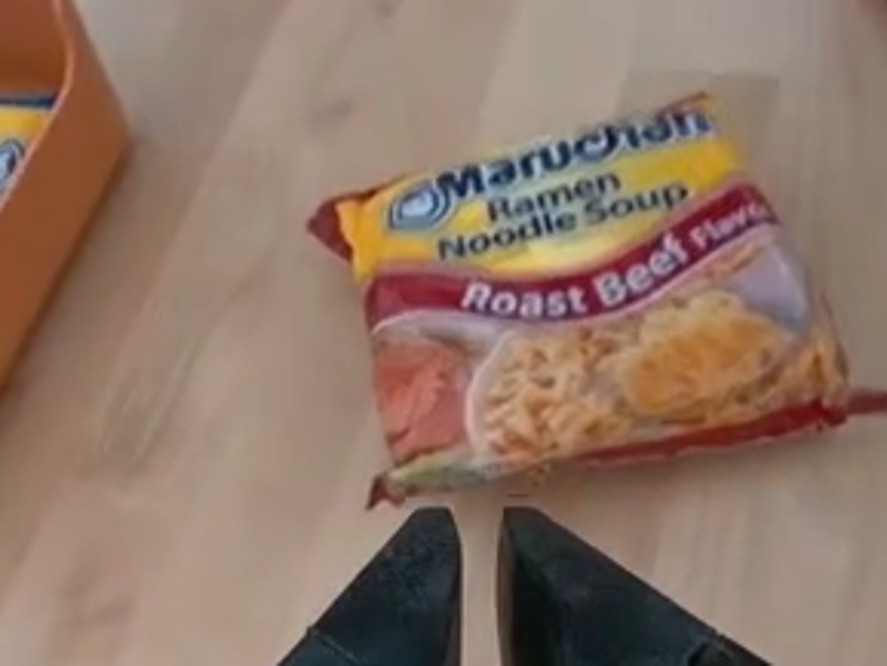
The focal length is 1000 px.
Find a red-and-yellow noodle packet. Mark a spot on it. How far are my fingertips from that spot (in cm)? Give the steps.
Where the fingertips would meet: at (479, 569), depth ≈ 11.0 cm
Red-and-yellow noodle packet: at (603, 329), depth ≈ 25.5 cm
Forward = object depth - fingertip depth = 25.5 - 11.0 = 14.5 cm
Right of the fingertips ≈ 4.5 cm
Down from the fingertips ≈ -3.6 cm
Total distance = √(forward² + right² + down²) = √(14.5² + 4.5² + (-3.6)²) = 15.6 cm
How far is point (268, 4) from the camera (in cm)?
39.6
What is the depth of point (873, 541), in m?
0.251
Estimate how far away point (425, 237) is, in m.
0.283
